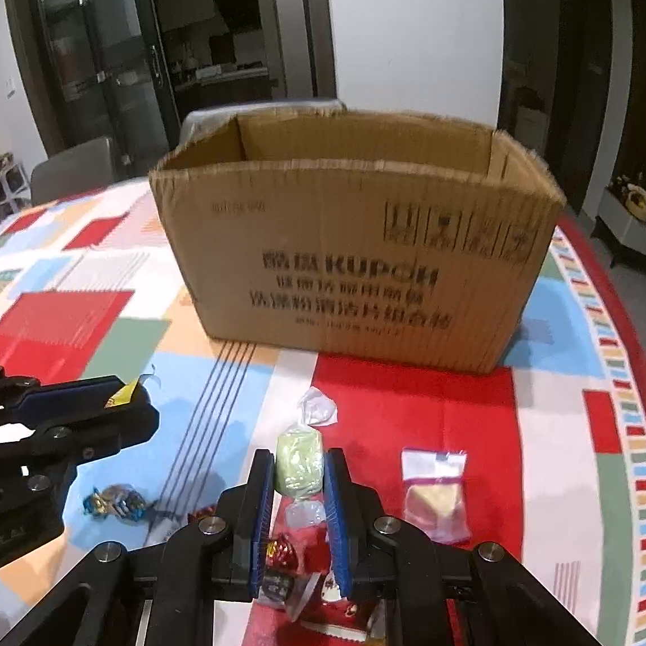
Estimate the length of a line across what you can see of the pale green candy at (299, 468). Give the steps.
Real size ≈ 2.6 cm
Opposite edges: (299, 425), (299, 498)
Apparent size = 498 − 425 = 73 px
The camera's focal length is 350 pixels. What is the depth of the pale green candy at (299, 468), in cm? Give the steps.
Depth = focal length × real size / apparent size = 350 × 2.6 / 73 = 12.5 cm
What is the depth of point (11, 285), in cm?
42.6
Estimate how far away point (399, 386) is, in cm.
24.3
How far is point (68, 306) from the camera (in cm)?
35.3
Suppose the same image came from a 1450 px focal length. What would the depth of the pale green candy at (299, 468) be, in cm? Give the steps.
Depth = focal length × real size / apparent size = 1450 × 2.6 / 73 = 51.6 cm
